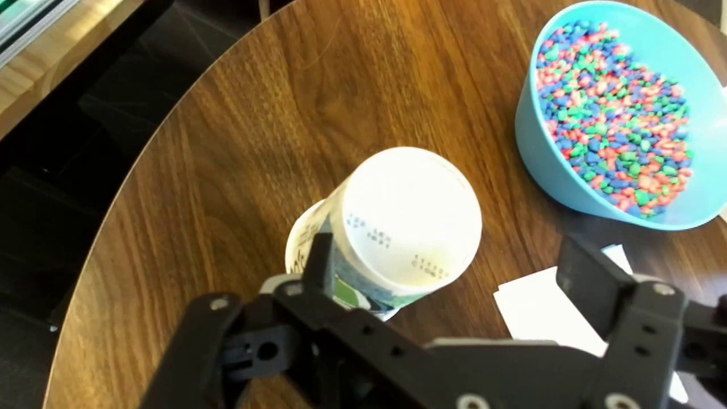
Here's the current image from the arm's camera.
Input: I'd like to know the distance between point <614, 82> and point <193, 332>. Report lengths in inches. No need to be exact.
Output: 14 inches
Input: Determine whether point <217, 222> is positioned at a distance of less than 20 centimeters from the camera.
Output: No
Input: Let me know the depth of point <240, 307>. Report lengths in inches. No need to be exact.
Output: 4 inches
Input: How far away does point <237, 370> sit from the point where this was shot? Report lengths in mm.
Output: 110 millimeters
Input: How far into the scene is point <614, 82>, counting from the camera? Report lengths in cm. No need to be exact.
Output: 33 centimeters
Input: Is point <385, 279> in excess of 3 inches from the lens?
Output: Yes
